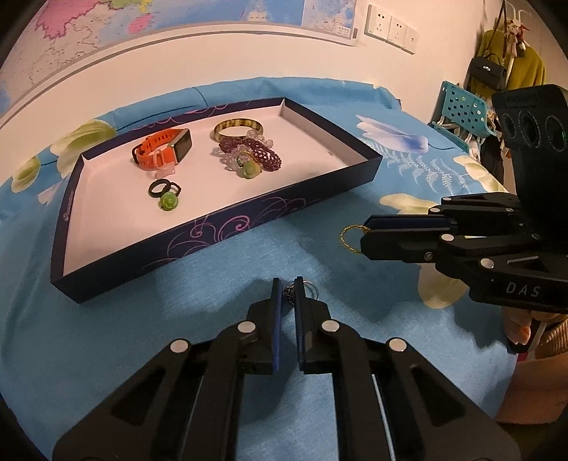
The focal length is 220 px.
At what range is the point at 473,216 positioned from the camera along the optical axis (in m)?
0.102

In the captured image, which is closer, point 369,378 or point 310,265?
point 369,378

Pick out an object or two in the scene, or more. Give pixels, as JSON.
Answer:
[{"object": "green flower ring", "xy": [164, 201]}, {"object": "teal chair", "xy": [461, 110]}, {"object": "purple bead bracelet", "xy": [257, 153]}, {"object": "small silver ring", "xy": [310, 285]}, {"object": "orange watch", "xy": [162, 149]}, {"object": "bangle", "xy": [238, 128]}]

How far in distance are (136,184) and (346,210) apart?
20.1 cm

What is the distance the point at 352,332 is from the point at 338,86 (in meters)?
0.485

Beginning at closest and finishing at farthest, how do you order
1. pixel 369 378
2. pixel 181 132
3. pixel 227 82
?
pixel 369 378, pixel 181 132, pixel 227 82

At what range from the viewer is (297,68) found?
0.341 metres

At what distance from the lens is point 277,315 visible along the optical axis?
0.089 metres

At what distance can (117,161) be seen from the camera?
19.7 cm

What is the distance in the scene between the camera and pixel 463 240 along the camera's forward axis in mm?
81

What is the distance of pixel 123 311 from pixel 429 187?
0.328 metres

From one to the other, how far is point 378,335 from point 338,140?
20.8cm

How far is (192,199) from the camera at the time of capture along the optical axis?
171mm

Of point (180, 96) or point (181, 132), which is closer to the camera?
point (181, 132)

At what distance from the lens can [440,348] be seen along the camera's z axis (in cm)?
10.7

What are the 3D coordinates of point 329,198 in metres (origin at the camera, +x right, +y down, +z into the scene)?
(0.039, -0.027, 0.191)

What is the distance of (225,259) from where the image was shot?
0.141 meters

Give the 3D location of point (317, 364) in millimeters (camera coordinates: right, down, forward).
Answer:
(11, 48, 66)
